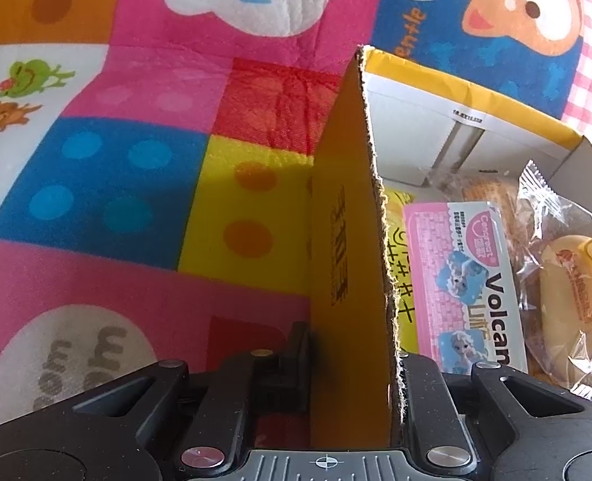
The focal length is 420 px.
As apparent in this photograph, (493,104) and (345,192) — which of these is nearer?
(345,192)

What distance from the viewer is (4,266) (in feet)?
0.50

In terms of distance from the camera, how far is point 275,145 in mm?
239

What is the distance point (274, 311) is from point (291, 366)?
0.07 meters

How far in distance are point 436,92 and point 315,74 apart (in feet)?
0.42

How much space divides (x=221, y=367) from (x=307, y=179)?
14.9cm

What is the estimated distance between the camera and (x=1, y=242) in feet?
0.52

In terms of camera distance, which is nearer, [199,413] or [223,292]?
[199,413]

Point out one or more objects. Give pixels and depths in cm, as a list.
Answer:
- colourful cartoon play mat (101, 147): 20.9 cm
- yellow cardboard box (352, 225): 12.3 cm
- pink packet (463, 280): 14.6 cm

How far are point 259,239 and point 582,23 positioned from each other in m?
0.36

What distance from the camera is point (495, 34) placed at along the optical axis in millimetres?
287

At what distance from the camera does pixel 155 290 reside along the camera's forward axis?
164mm

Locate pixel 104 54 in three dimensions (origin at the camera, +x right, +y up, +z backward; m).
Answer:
(-0.148, 0.139, -0.269)

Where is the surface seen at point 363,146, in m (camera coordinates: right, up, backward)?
(0.020, 0.029, -0.123)

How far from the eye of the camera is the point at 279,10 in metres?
0.28

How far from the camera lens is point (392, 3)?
276 mm

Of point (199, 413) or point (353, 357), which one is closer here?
point (199, 413)

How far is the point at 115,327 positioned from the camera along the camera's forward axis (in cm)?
14.9
